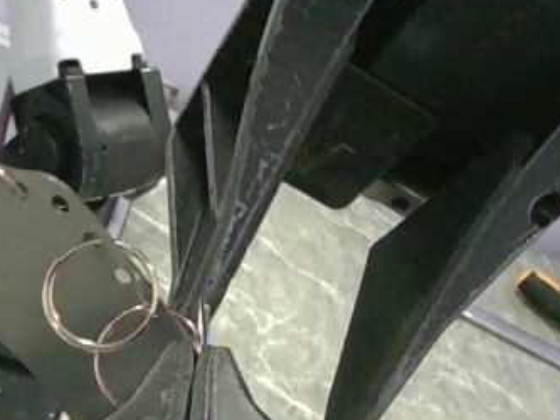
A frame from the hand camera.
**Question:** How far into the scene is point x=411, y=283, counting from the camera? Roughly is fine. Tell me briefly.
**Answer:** Roughly 0.19 metres from the viewpoint.

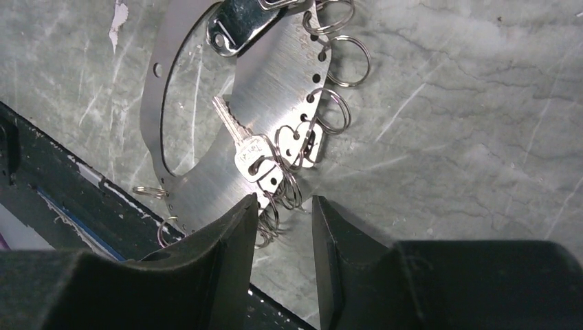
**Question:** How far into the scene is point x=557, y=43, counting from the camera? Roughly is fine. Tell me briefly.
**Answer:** Roughly 0.10 metres from the viewpoint.

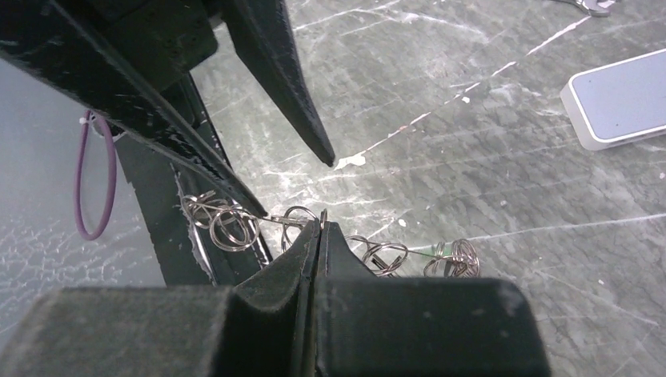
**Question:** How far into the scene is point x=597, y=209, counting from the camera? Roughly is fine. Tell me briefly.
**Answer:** Roughly 0.30 metres from the viewpoint.

